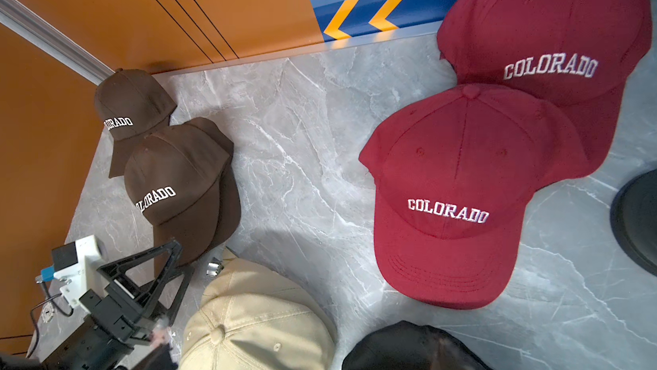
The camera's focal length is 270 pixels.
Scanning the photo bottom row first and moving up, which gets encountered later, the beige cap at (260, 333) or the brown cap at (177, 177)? the brown cap
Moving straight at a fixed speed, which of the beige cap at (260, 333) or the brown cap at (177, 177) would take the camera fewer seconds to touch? the beige cap
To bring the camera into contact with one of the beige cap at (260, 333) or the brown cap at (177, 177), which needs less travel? the beige cap
